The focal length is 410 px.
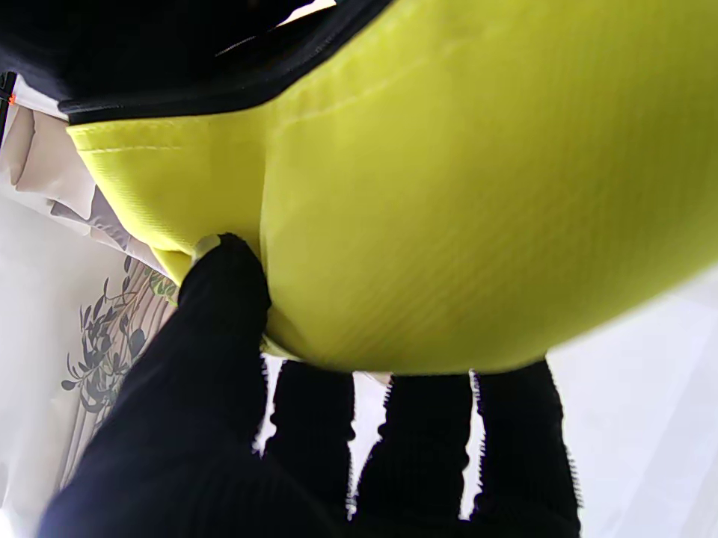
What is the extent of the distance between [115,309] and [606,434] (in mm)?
797

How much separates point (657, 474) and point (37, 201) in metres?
1.15

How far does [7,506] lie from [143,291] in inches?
22.12

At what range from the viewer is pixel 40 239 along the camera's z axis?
0.81 metres

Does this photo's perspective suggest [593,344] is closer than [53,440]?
Yes

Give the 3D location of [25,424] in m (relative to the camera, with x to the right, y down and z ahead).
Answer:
(-0.692, 0.323, 0.763)

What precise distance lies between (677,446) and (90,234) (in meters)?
0.98

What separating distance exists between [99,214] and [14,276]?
0.27m

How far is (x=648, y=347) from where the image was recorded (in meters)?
0.48

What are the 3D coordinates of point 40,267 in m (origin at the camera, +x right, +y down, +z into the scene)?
(-0.688, -0.005, 0.805)

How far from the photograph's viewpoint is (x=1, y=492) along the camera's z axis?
0.76m

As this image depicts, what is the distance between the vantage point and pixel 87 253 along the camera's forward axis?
0.78 meters

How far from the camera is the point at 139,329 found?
0.72m

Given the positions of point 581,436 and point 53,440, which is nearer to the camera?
point 581,436

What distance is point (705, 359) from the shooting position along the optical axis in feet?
1.52

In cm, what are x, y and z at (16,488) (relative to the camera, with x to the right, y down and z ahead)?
(-70.8, 45.6, 75.2)

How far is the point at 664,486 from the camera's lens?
0.46 m

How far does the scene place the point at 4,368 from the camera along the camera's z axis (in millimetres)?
794

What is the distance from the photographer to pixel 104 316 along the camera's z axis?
29.41 inches

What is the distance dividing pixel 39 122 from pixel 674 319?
3.908 feet

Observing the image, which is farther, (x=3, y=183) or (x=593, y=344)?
(x=3, y=183)
